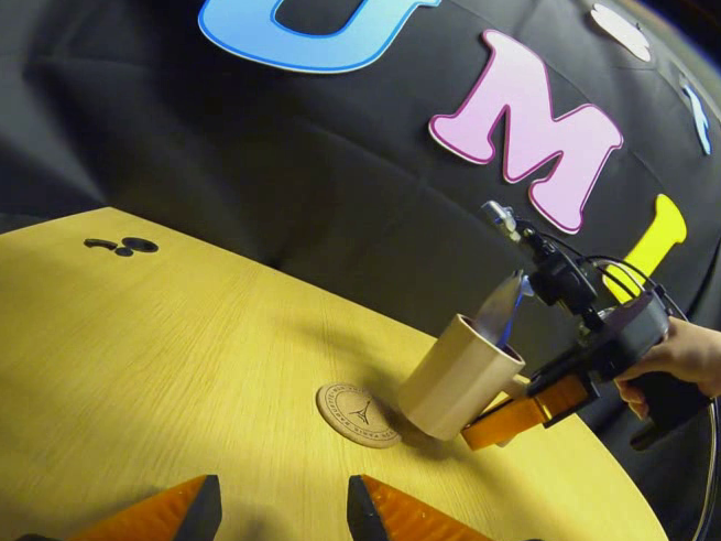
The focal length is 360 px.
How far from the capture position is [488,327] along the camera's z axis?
288mm

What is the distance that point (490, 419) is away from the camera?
10.91 inches

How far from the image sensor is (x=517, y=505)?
251 millimetres

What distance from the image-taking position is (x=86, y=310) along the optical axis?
225 millimetres

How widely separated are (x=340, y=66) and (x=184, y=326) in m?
0.430

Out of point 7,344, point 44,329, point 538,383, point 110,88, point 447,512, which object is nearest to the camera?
point 7,344

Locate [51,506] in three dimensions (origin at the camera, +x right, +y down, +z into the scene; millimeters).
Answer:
(-132, 114, 74)

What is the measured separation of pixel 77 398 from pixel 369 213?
47.0 cm

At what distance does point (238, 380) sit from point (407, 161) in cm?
41.2

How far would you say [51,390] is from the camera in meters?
0.136

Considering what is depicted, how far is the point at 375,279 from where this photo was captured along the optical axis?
0.600 meters

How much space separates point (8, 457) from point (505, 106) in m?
0.686

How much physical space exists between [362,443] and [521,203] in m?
0.491

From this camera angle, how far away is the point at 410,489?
0.218m

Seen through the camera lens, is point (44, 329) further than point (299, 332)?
No

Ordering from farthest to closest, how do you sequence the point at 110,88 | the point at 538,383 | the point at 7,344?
the point at 110,88 > the point at 538,383 > the point at 7,344

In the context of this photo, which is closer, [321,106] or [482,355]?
[482,355]

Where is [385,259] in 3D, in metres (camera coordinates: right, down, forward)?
(0.042, -0.021, 0.582)

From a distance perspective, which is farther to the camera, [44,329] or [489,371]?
[489,371]

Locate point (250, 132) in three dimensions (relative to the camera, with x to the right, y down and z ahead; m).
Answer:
(-0.145, -0.230, 0.456)

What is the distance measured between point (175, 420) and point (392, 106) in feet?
1.628

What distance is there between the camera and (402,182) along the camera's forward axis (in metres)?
0.517

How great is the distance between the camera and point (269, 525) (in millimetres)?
135
